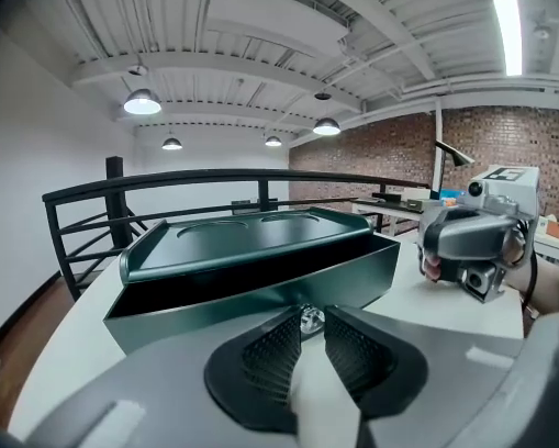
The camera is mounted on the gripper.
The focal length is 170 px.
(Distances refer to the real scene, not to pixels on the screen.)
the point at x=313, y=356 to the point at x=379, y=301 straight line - 4.4 inches
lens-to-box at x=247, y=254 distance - 5.0 inches
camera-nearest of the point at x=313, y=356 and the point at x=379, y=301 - the point at x=313, y=356
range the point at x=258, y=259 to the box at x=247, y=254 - 0.4 inches
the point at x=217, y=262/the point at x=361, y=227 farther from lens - the point at x=361, y=227
